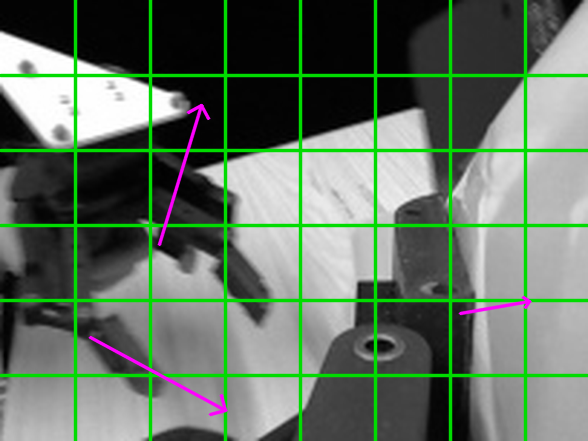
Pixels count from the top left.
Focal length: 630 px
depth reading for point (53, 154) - 314 mm
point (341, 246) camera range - 493 mm
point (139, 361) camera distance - 290 mm
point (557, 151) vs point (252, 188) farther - point (252, 188)
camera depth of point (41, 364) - 451 mm
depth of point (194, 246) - 337 mm
